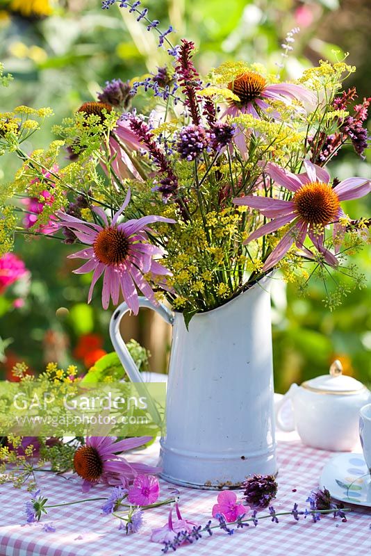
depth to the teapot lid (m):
1.48
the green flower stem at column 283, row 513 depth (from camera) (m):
1.23
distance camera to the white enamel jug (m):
1.30
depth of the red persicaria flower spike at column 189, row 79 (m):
1.21
